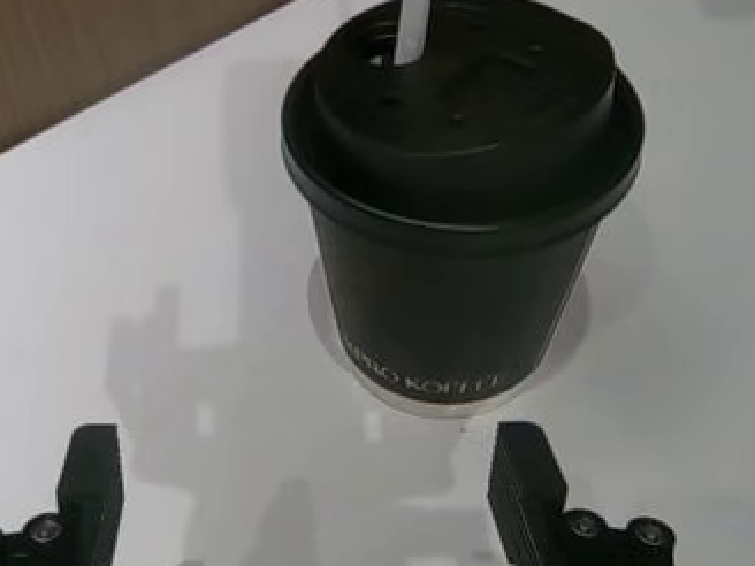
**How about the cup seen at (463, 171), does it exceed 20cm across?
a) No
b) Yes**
a)

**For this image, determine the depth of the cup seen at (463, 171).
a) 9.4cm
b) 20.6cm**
b)

